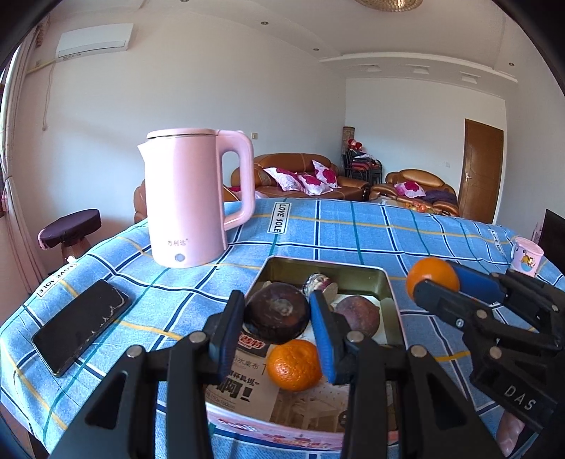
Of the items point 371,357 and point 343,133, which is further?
point 343,133

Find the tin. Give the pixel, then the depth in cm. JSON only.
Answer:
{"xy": [374, 273], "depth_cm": 24.7}

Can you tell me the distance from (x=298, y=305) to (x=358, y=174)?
409.8cm

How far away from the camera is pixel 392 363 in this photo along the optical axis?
0.06 meters

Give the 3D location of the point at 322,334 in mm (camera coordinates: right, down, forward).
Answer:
(20, 40, 86)

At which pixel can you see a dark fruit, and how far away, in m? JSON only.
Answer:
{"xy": [277, 312], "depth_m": 0.110}

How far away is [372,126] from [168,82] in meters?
3.81

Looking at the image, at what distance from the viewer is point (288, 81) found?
267.6 centimetres

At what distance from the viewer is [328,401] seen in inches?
5.39

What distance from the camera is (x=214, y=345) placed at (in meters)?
0.07

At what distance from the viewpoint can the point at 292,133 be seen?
3.08 metres

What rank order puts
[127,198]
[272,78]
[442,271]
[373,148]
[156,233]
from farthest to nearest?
[373,148]
[272,78]
[127,198]
[156,233]
[442,271]

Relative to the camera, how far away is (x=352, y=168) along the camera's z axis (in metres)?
3.73

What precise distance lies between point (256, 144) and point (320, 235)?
2.64 m

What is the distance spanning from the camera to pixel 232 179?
8.197 feet

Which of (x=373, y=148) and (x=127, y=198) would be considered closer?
(x=127, y=198)

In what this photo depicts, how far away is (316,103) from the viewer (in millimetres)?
3250

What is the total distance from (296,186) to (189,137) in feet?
7.01

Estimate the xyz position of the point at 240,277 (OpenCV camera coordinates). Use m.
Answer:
(-0.051, 0.051, 0.300)
